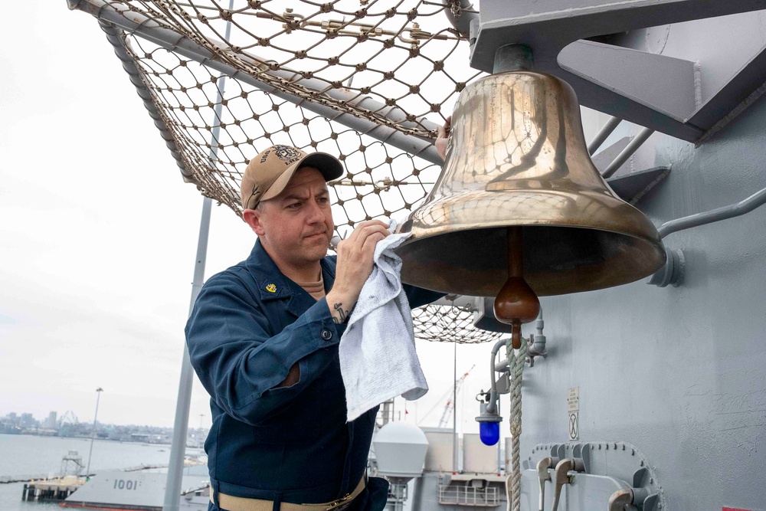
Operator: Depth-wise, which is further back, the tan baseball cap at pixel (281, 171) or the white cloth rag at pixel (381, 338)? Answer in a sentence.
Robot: Depth comparison of the tan baseball cap at pixel (281, 171) and the white cloth rag at pixel (381, 338): the farther is the tan baseball cap.
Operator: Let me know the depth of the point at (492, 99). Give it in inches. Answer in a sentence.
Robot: The distance between the lens and the point at (492, 99) is 70.7 inches.
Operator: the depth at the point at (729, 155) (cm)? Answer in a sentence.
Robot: From the viewpoint of this photo, the point at (729, 155) is 202.0 centimeters away.
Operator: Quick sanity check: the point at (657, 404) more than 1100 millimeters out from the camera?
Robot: yep
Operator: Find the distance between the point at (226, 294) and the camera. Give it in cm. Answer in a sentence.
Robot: From the viewpoint of this photo, the point at (226, 294) is 213.0 centimeters away.
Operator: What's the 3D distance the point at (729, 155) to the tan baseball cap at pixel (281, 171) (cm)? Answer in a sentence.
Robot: Measured in 3D, the distance from the point at (729, 155) to the tan baseball cap at pixel (281, 171) is 94.1 centimeters.
